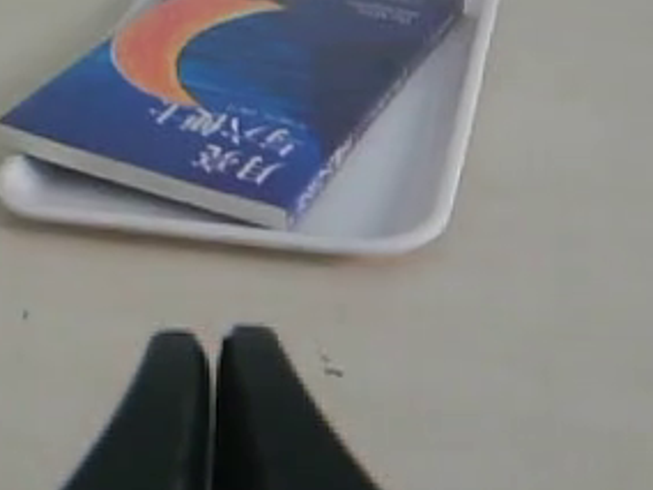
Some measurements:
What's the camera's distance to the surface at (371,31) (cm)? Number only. 53.9
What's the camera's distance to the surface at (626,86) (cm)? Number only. 52.5
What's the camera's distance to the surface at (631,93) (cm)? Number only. 52.0
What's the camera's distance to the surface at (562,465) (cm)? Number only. 35.7
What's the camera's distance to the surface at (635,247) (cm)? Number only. 43.5
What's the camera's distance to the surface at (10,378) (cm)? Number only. 39.2
